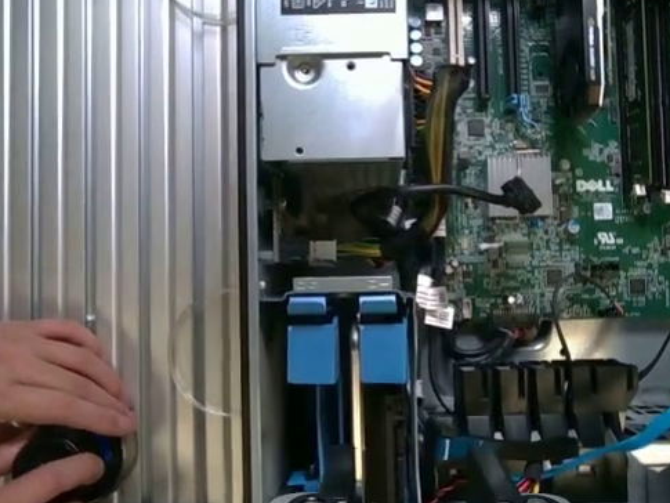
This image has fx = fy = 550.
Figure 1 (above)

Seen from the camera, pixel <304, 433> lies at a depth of 281mm.
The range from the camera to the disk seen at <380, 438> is 245mm.
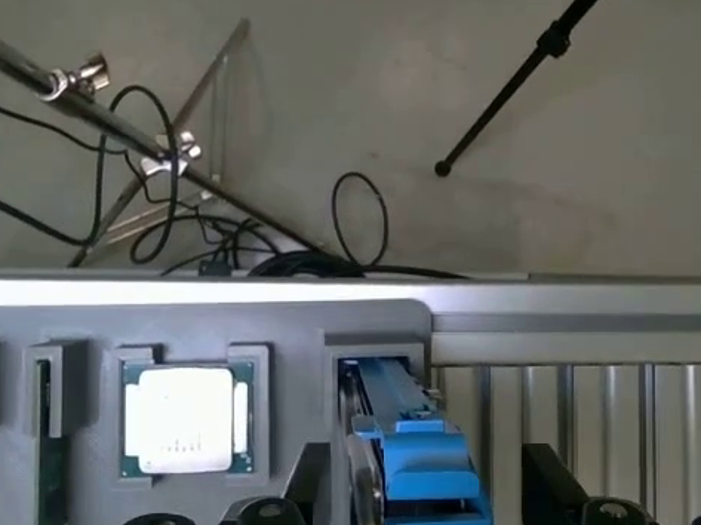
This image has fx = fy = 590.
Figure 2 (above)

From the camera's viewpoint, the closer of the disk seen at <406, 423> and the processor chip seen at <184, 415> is the disk.
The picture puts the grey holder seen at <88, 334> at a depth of 257mm.
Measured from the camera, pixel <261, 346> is 255mm away.
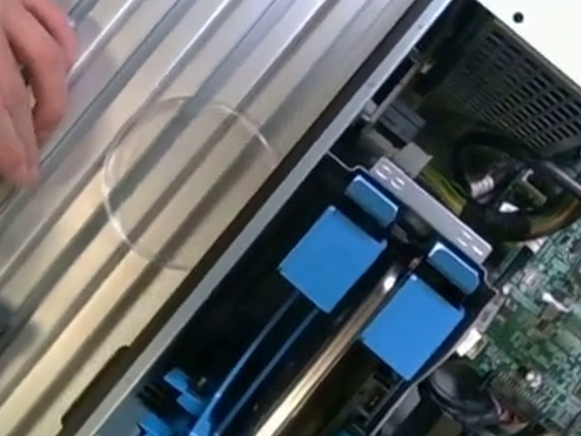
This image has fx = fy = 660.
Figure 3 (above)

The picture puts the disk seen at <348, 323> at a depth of 208mm.
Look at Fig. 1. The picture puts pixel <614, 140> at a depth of 371mm.
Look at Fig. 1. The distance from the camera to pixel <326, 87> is 238mm.
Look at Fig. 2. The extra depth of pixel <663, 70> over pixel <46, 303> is 886mm.
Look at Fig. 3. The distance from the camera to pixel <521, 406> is 328mm.
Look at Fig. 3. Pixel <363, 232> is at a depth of 200mm.
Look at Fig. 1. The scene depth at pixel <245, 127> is 236mm.
